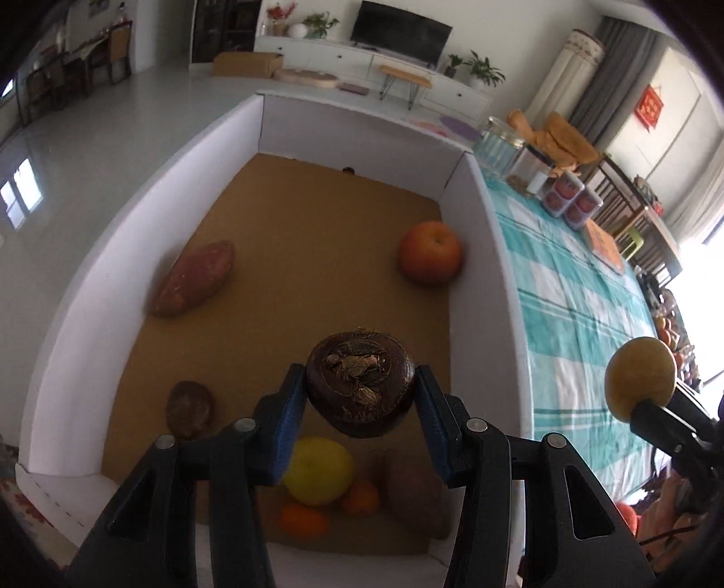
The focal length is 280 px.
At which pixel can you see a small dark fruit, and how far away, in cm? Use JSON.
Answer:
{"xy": [190, 408], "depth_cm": 15.4}

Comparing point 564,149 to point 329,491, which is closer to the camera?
point 329,491

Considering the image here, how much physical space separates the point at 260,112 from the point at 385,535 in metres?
0.473

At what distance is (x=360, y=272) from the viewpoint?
0.912 ft

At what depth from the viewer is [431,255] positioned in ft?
0.836

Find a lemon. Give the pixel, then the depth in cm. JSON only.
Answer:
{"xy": [317, 471], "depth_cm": 14.4}

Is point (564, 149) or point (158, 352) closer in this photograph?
point (158, 352)

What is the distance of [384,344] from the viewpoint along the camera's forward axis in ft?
0.369

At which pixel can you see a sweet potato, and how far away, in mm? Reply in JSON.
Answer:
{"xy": [194, 279], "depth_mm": 196}

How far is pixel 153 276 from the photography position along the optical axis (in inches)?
7.69

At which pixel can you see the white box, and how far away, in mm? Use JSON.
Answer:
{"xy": [479, 271], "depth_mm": 236}

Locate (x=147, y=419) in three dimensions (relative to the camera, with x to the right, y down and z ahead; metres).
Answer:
(-0.161, 0.092, 0.153)

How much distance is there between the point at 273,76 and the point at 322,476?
275.7cm

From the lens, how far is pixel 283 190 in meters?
0.313

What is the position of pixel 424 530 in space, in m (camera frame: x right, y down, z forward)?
(0.051, 0.180, 0.158)

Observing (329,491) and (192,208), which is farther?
(192,208)

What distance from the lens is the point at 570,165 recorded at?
53.97 inches

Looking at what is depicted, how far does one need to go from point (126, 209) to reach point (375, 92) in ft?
8.769

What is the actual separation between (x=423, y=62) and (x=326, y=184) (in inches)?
106.24

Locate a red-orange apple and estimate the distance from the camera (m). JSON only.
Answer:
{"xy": [430, 251], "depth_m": 0.255}

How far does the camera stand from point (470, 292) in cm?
24.6

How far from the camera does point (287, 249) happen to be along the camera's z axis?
0.269 metres
